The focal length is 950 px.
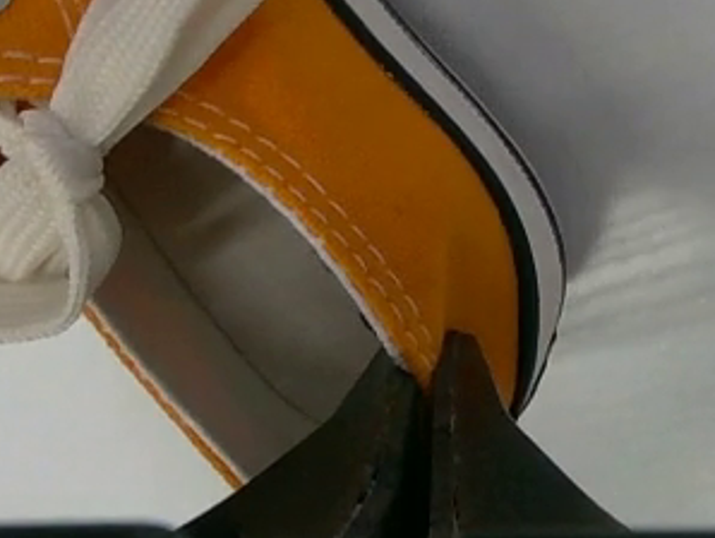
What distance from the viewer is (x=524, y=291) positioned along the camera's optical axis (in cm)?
16.2

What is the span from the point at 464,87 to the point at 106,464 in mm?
170

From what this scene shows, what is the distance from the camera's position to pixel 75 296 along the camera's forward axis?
13.4 centimetres

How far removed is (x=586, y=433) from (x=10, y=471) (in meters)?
0.19

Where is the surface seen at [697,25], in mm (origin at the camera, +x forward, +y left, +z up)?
(167, -62, 45)

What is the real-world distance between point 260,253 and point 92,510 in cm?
16.2

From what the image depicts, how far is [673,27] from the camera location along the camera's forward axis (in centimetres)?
16.9

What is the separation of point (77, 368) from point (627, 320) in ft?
0.52

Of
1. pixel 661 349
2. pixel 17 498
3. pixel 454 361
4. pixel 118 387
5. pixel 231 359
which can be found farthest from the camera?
pixel 17 498

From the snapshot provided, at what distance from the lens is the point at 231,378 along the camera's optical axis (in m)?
0.17

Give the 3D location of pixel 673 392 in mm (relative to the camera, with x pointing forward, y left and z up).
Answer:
(201, -68, -27)

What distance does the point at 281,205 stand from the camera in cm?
14.1

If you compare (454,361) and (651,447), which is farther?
(651,447)

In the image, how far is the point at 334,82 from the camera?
14.8 centimetres

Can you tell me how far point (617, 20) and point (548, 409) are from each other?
90mm

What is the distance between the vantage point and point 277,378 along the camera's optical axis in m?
0.17

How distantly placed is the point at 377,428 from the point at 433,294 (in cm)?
4.2

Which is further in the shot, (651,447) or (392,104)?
(651,447)

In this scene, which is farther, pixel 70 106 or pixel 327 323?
pixel 327 323

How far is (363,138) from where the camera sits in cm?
14.7

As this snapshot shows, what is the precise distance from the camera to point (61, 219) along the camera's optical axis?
0.433 ft

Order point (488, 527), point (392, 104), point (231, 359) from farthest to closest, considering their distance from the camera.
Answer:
point (231, 359)
point (392, 104)
point (488, 527)

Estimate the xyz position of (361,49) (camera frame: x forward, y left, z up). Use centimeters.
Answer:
(15.3, -0.1, 3.6)
